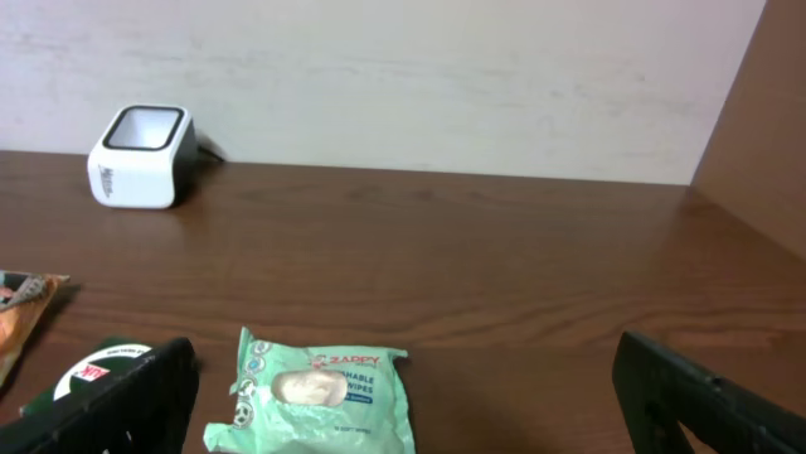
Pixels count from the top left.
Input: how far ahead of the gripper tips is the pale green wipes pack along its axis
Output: 3.8 in ahead.
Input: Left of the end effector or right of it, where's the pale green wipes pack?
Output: Left, I think.
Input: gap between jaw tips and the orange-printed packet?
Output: approx 13.0 in
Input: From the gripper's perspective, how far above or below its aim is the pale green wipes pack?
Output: About 4.7 in down.
